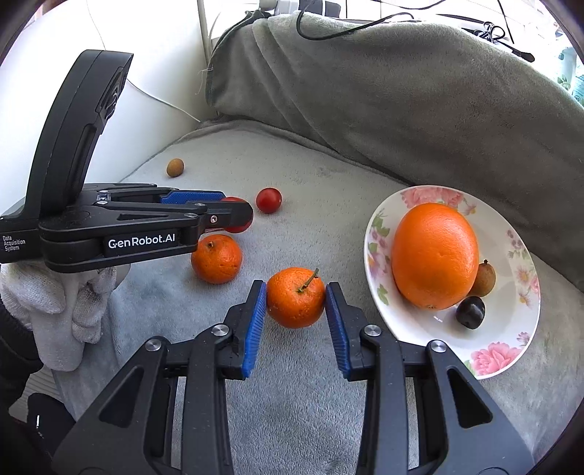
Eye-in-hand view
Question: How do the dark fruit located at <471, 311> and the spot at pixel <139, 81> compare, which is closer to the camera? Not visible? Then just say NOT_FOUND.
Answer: the dark fruit located at <471, 311>

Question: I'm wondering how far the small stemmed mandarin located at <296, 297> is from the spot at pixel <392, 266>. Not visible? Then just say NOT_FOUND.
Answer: about 0.07 m

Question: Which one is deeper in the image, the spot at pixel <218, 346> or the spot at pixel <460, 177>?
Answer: the spot at pixel <460, 177>

